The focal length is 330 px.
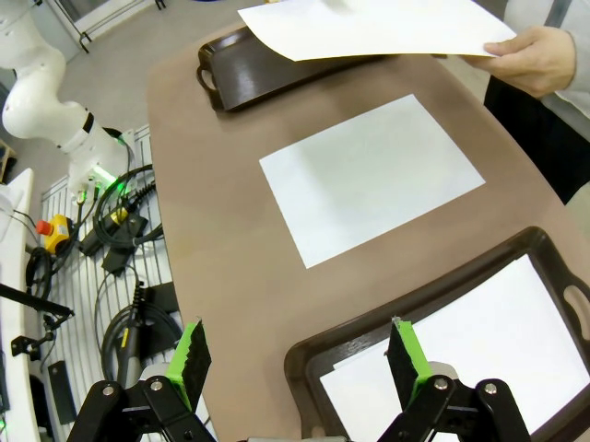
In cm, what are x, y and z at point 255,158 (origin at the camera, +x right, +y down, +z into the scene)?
(-7.1, -12.1, 54.5)

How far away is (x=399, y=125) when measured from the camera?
51.4cm

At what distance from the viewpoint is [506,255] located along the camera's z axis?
37.8 cm

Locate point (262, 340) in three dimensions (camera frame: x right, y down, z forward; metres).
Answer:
(-0.047, 0.142, 0.416)

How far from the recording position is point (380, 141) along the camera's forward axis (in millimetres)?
509

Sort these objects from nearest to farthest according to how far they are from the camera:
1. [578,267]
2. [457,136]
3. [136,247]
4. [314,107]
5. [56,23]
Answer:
[578,267], [457,136], [314,107], [136,247], [56,23]

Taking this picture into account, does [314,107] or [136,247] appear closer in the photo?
[314,107]

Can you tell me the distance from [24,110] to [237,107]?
45.3 cm

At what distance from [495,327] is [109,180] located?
0.864 meters

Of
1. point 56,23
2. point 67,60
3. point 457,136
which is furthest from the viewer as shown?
point 67,60

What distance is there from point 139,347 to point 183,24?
3.151 m

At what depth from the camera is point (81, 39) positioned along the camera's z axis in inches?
121.52

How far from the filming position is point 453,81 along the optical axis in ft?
1.762

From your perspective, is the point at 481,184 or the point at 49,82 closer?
the point at 481,184

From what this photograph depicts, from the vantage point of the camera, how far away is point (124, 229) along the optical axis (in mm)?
700

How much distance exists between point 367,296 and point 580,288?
0.300 m

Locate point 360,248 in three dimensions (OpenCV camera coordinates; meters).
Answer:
(0.084, 0.023, 0.442)

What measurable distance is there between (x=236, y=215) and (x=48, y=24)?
14.454 feet

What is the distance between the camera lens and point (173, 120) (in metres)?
0.641

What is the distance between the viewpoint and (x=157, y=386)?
0.309ft

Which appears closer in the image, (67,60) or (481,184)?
(481,184)

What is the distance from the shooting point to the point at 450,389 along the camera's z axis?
83 mm

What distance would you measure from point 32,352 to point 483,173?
1.022 meters
